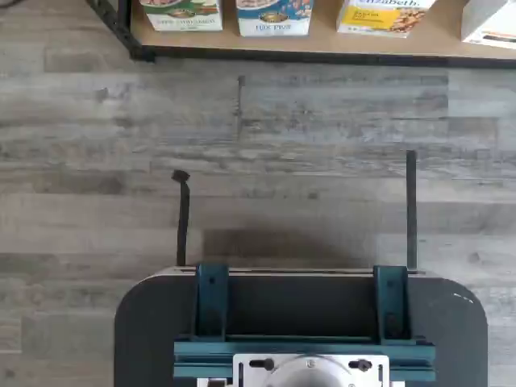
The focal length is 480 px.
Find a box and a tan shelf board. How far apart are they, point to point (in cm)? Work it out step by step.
Box: pixel (262, 18), depth ≈ 83.7 cm
Tan shelf board: pixel (436, 38), depth ≈ 92.0 cm
Difference across the image ≈ 32.7 cm
Depth difference = 92.0 − 83.7 = 8.3 cm
Total distance = √(difference across the image² + depth difference²) = √(32.7² + 8.3²) = 33.7 cm
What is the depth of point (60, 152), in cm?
100.4
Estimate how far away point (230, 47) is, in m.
0.92
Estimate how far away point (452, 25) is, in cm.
92.0
